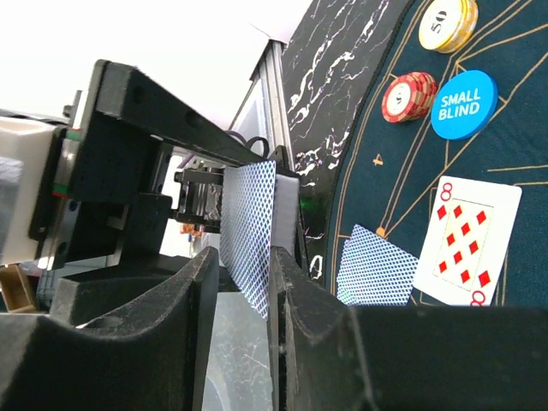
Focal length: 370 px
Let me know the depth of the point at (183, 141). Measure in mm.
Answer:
182 millimetres
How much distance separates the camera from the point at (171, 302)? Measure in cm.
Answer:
8.4 centimetres
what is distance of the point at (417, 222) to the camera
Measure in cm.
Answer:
29.9 centimetres
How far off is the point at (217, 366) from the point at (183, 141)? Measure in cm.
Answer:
60.9 centimetres
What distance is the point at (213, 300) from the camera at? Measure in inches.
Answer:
5.1 inches
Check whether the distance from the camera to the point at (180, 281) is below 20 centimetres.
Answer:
Yes
